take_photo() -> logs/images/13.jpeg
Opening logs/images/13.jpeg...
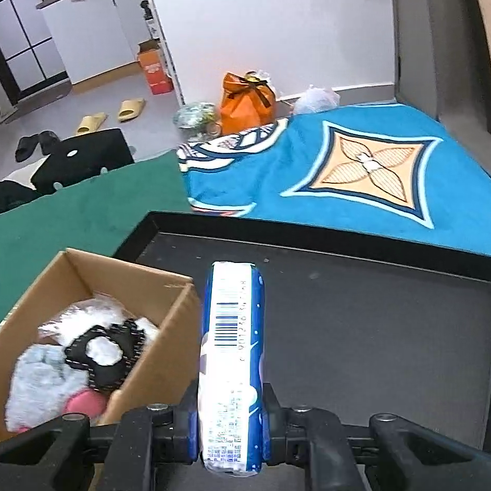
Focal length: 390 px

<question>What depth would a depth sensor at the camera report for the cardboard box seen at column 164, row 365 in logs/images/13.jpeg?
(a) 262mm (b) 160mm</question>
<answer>a</answer>
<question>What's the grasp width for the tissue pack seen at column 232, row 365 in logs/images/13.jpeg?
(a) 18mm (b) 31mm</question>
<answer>a</answer>
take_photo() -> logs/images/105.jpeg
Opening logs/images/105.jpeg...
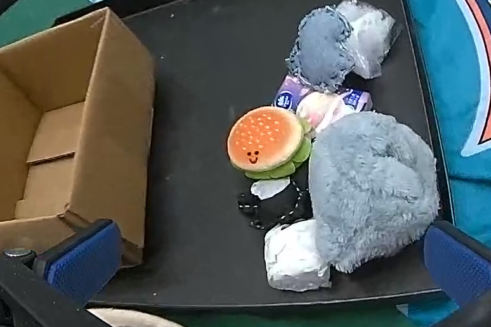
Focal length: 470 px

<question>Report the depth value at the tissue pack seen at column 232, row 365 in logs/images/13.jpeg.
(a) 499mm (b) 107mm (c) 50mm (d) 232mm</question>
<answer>b</answer>
